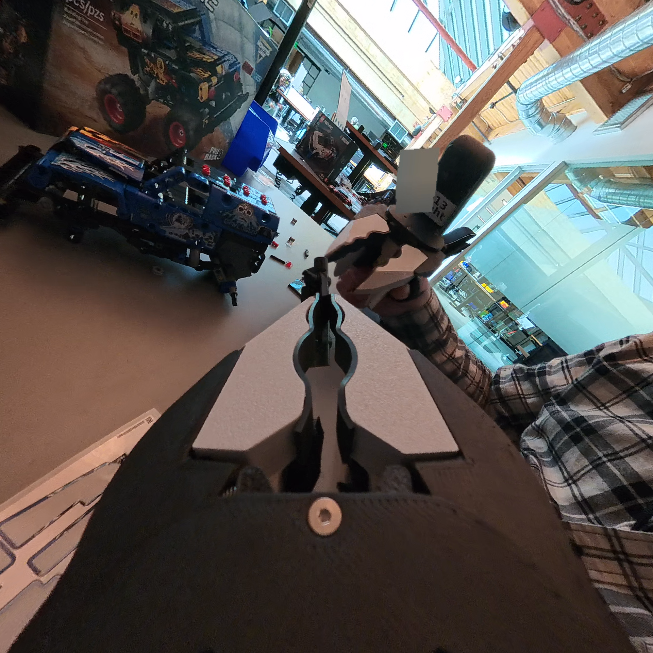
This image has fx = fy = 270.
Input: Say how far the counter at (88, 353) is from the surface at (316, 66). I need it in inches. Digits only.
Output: 262.2
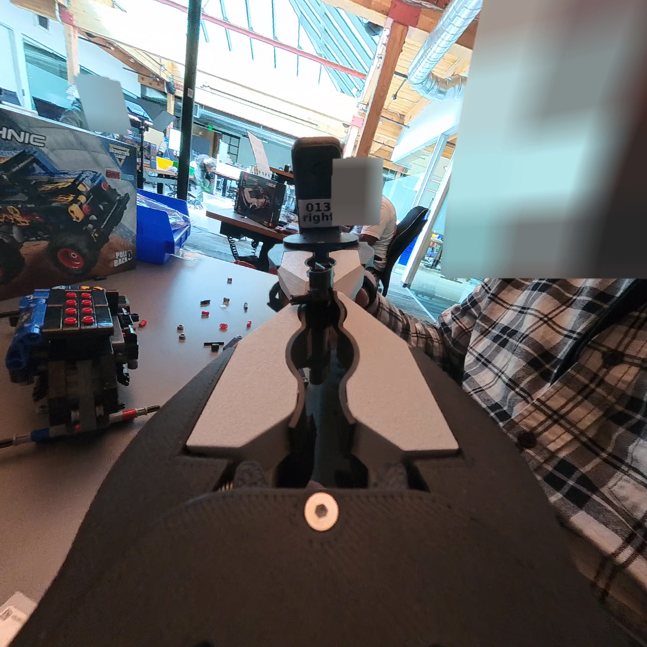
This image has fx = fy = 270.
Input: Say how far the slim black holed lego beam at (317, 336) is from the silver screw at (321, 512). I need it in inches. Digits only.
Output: 3.4
